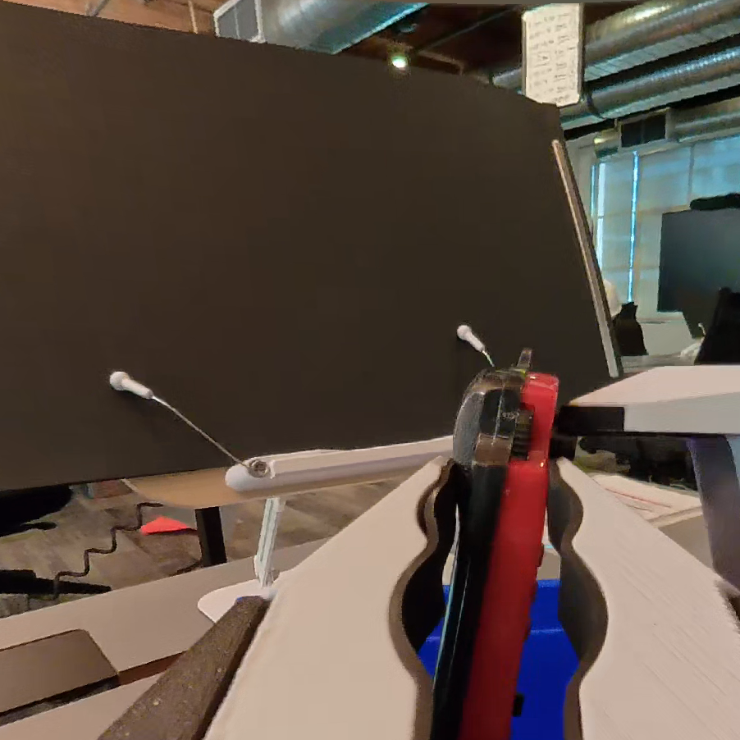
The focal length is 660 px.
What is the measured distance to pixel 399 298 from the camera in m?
0.513

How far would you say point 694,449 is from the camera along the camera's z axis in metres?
0.172

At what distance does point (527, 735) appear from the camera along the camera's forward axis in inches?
11.66

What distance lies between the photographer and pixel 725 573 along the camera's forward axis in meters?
0.165

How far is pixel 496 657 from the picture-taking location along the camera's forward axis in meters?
0.122

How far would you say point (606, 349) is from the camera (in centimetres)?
56.7
